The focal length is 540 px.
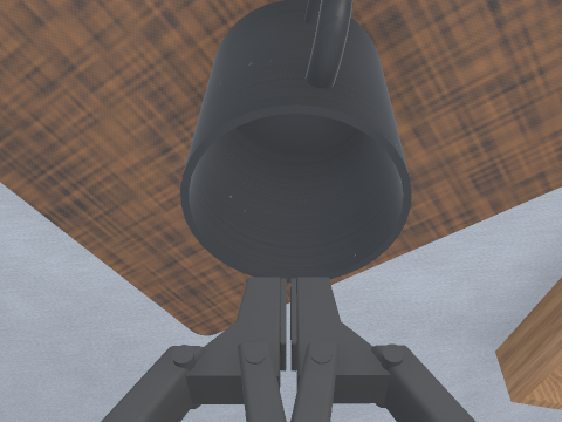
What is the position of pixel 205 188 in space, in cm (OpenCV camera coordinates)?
(-3.1, -0.9, 22.2)

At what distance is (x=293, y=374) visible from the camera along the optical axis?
0.436m

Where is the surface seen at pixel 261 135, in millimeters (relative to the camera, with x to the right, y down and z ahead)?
(-10, -39, 280)

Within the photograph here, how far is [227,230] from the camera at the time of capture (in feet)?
0.739

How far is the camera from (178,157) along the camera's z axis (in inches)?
11.67

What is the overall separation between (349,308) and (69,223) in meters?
0.193

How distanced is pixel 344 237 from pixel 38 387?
13.80 inches

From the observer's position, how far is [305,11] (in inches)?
8.99

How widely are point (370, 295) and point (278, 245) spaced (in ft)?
0.512

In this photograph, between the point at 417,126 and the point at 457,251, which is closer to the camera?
the point at 417,126

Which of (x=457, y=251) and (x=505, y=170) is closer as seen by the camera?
(x=505, y=170)

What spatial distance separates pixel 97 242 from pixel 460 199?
22.2 cm

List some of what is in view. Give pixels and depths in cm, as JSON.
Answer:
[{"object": "mug", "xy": [296, 163], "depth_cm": 28.2}]

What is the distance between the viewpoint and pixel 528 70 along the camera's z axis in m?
0.257

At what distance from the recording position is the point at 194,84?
0.877ft

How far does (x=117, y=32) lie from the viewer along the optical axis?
251 mm

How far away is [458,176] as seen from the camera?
299mm
